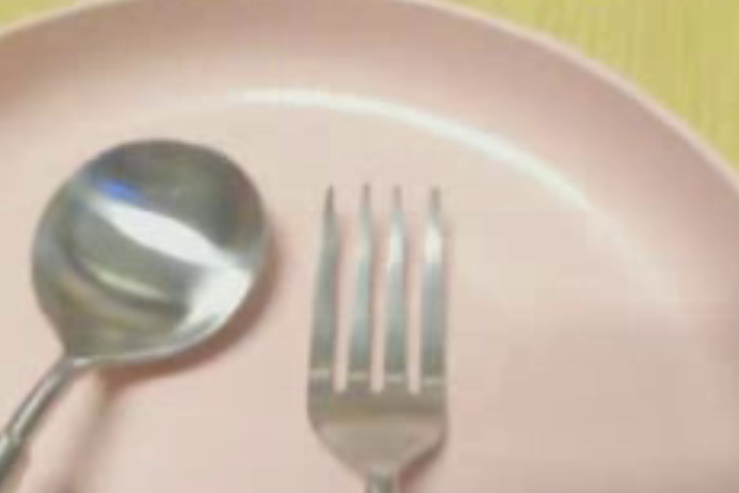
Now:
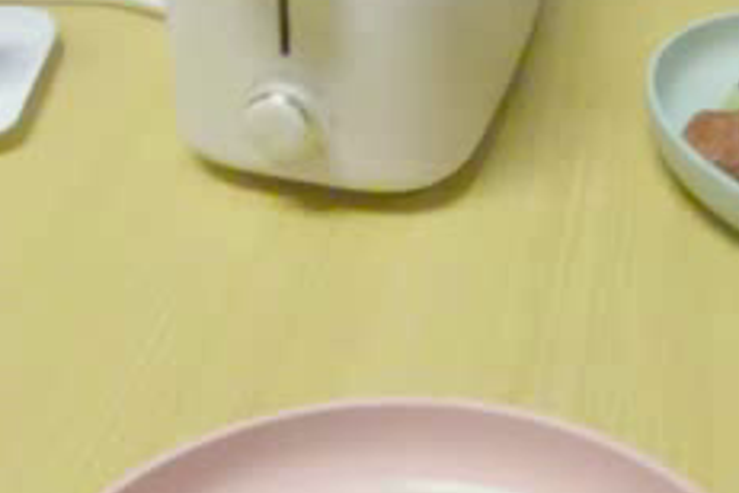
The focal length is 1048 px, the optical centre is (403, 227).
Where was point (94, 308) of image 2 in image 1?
out of view
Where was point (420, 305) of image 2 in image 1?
out of view
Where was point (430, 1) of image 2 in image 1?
out of view
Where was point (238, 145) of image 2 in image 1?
out of view
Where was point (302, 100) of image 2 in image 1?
out of view
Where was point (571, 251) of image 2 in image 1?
out of view
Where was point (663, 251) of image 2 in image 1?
out of view
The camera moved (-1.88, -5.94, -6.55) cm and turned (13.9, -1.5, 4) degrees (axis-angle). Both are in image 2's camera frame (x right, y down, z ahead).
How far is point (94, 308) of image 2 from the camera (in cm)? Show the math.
Match in image 1: out of view, so can't triangulate
Depth by eye ≈ 37.1 cm
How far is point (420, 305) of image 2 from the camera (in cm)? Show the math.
Match in image 1: out of view, so can't triangulate
Depth by eye ≈ 37.2 cm
